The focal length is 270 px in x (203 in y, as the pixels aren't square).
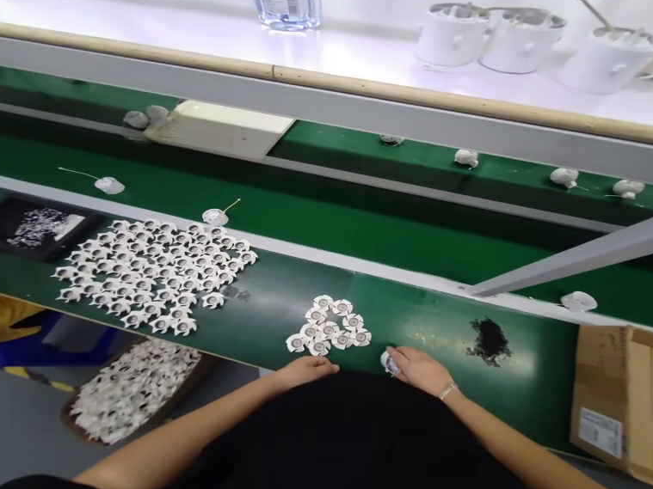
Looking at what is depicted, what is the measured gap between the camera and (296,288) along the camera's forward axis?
24.41 inches

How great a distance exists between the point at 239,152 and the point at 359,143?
14.97 inches

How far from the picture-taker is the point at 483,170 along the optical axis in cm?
81.9

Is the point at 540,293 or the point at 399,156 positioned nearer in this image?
the point at 540,293

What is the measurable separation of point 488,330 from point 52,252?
1.007m

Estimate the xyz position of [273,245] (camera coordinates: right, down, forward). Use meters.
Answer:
(-0.125, 0.004, 0.657)

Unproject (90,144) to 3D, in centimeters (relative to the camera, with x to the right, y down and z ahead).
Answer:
(-69.6, -39.4, 82.7)

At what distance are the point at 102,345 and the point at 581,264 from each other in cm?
162.3

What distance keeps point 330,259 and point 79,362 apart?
137.1 centimetres

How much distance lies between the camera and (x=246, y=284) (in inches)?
24.91

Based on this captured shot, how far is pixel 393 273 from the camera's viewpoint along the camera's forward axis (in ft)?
2.028

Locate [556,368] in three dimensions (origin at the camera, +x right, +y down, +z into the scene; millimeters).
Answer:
(475, 338, 530)

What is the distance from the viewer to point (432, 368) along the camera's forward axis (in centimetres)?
43.3

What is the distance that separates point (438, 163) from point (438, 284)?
528 mm

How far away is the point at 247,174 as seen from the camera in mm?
803

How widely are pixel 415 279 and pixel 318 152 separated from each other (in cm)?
63.2

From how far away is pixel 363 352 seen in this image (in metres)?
0.548

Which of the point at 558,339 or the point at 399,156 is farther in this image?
the point at 399,156

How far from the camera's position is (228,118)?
0.875m

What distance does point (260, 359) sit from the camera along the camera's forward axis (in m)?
0.554
